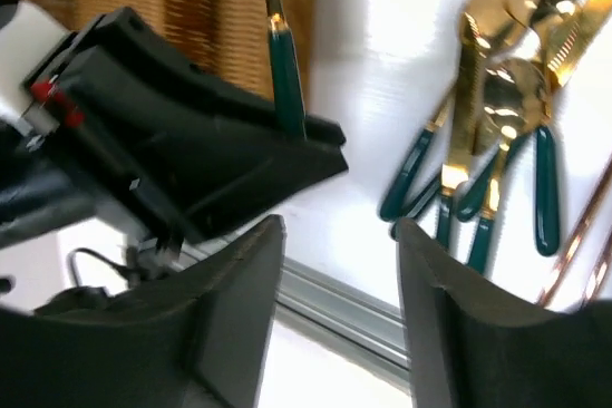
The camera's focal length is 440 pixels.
If the gripper swept sideways toward the dark teal handle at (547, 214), which of its sides, left or right, would the gripper reach first, as seen from the camera?
left

Would a leftward sideways sweep of the gripper, in the camera's view, be the direction that could clip the dark teal handle?
no

